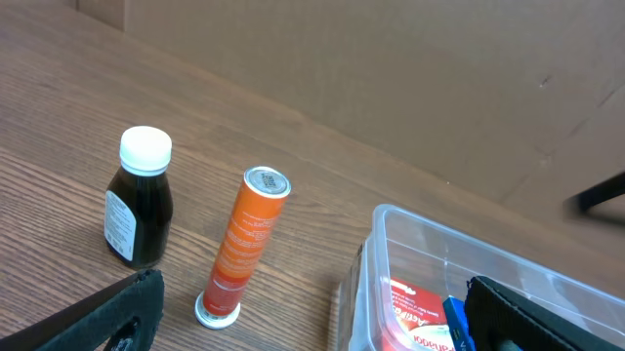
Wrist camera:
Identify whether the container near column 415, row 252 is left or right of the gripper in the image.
right
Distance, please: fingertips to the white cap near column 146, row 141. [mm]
about 163 mm
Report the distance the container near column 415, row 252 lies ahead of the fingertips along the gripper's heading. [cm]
about 16.4 cm
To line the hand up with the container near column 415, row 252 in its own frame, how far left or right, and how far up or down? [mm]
right 95 mm, then down 121 mm
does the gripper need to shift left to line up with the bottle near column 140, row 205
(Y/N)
Y
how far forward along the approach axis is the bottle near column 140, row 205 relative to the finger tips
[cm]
about 11.3 cm
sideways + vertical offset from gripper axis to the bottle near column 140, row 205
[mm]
left 118 mm, then down 40 mm
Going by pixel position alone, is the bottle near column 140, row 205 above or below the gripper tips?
above
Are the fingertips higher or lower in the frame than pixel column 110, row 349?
higher
